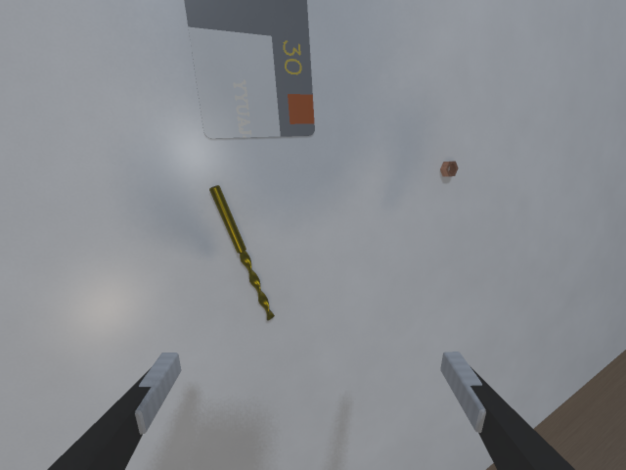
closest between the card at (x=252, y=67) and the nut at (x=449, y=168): the card
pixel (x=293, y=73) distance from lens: 137 mm
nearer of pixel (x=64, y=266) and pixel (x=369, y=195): pixel (x=64, y=266)
